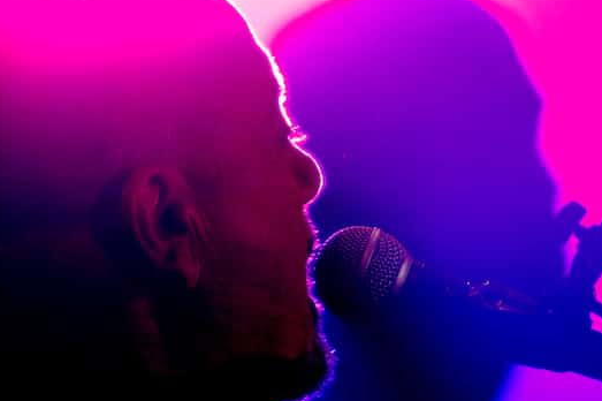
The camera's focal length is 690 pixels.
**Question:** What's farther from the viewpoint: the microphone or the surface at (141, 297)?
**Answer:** microphone

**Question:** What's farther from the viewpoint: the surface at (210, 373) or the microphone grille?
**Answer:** microphone grille

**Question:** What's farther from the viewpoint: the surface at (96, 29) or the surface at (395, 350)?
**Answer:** surface at (395, 350)

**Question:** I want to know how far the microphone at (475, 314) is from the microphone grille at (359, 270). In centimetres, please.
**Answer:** 6.2

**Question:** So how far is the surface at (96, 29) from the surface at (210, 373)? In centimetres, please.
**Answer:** 12.7

